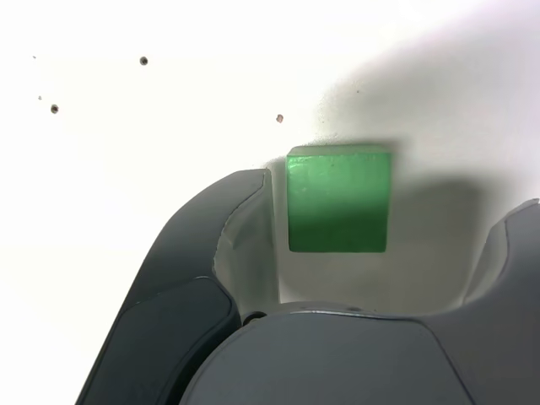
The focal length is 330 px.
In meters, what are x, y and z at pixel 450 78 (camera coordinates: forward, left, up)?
(0.147, -0.082, 0.056)

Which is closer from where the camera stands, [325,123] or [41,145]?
[325,123]

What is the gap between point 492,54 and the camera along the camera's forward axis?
0.143 meters

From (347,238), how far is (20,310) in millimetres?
217

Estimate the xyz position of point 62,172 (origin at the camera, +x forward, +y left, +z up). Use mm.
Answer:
(184, 116, 17)

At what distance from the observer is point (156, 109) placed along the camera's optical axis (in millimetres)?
169

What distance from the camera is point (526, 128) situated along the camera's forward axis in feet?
0.485

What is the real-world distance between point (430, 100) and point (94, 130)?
6.68 inches

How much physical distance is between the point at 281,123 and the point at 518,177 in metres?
0.115

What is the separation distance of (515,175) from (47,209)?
249 millimetres

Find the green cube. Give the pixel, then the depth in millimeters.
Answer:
[339,198], 131 millimeters

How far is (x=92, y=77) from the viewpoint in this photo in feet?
0.554

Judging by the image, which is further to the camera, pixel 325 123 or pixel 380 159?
pixel 325 123

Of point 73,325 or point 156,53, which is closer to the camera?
point 156,53

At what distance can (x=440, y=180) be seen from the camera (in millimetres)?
159

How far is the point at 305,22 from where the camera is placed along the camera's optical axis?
149mm

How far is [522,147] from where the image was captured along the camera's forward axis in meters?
0.150

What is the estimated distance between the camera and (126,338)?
0.211 ft
